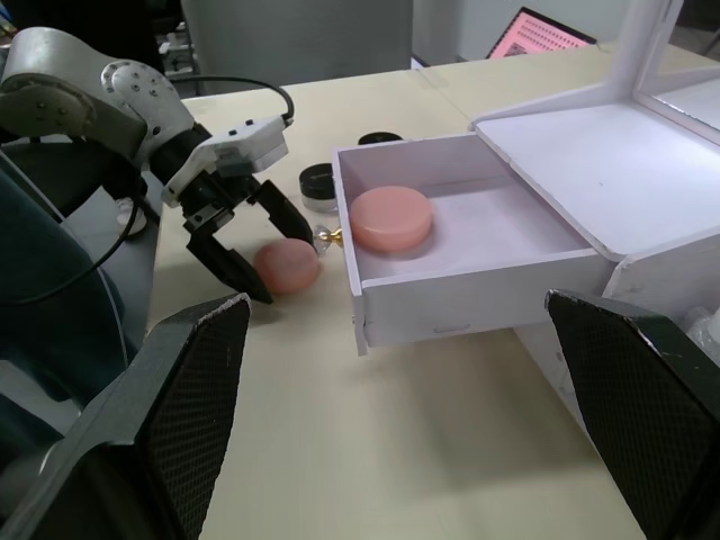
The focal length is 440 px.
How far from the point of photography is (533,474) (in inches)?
9.74

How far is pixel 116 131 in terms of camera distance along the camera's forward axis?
0.310 m

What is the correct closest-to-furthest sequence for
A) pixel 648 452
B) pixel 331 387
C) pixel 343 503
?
1. pixel 648 452
2. pixel 343 503
3. pixel 331 387

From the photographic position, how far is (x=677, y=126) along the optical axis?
0.298 m

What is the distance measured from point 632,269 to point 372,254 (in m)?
0.141

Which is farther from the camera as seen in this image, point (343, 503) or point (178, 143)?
point (178, 143)

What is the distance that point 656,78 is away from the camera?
331mm

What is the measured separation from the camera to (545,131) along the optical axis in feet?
0.984

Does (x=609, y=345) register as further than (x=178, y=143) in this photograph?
No

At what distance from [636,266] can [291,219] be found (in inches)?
10.40

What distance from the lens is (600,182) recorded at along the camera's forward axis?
252 millimetres

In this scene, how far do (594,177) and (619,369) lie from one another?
0.702 ft

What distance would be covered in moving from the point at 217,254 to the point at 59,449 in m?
0.279

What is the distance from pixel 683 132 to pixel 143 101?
36.9cm

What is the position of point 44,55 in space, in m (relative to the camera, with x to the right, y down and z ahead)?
(-0.203, -0.134, 0.281)

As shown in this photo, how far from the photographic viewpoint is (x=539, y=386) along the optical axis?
28.8 centimetres

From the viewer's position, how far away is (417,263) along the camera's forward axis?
272 millimetres

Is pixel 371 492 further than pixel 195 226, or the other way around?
pixel 195 226

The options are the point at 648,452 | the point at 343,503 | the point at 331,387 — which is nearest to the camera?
the point at 648,452

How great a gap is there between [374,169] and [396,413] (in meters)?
0.167

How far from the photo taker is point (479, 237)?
28.8cm

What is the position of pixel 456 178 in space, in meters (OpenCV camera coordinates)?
(0.070, -0.065, 0.330)

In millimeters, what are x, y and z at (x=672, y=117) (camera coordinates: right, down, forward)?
(214, -102, 303)
